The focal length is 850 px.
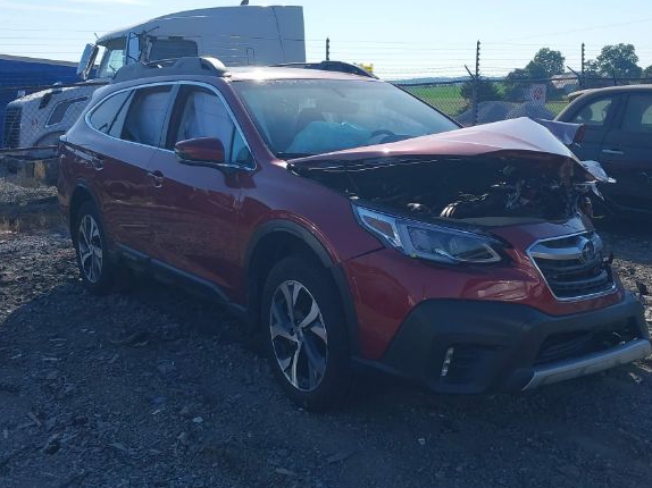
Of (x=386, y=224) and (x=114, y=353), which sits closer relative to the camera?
(x=386, y=224)

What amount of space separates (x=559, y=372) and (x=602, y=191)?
5.84 meters

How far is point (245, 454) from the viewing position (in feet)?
14.0

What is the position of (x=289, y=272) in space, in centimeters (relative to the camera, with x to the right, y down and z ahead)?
(-20, 15, 459)

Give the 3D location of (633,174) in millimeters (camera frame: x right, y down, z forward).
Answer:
(3291, -747, 8976)

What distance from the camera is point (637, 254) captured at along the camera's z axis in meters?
8.26

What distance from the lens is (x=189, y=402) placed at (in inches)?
195

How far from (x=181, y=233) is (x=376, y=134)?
146cm

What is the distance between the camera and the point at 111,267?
6967 mm

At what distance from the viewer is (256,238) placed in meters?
4.87

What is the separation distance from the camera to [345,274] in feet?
13.9

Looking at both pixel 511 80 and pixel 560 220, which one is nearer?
pixel 560 220

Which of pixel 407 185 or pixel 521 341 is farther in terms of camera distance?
pixel 407 185

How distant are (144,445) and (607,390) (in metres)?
2.54

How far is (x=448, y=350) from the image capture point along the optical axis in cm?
391

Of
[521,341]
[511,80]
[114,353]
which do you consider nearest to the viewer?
[521,341]

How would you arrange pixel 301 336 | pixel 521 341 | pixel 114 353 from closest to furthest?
pixel 521 341
pixel 301 336
pixel 114 353

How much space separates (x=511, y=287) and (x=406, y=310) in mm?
510

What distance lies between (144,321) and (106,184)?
1.14m

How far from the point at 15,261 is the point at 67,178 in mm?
1499

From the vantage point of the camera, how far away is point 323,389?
4422 millimetres

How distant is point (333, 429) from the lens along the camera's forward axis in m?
4.44

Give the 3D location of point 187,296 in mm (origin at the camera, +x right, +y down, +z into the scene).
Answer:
(-1123, 428, 7036)
